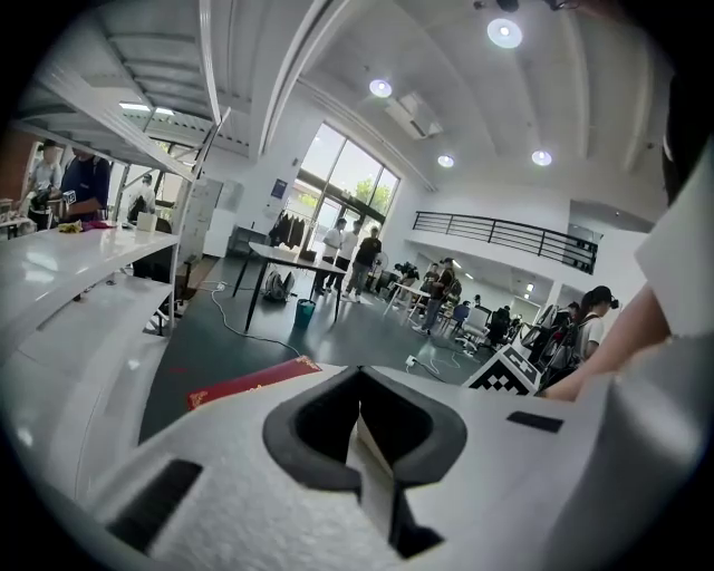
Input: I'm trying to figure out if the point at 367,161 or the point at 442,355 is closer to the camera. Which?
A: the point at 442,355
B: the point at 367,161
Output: A
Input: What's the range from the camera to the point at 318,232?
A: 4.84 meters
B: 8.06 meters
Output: A
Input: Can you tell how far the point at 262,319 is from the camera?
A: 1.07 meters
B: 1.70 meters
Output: B
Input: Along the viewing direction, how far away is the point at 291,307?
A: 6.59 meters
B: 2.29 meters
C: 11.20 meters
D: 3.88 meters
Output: B
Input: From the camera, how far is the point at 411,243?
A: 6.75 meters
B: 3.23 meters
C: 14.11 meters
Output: A
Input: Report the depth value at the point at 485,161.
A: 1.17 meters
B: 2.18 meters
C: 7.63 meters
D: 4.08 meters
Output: D
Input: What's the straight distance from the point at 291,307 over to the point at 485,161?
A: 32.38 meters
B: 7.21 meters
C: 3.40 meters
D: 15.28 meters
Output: B
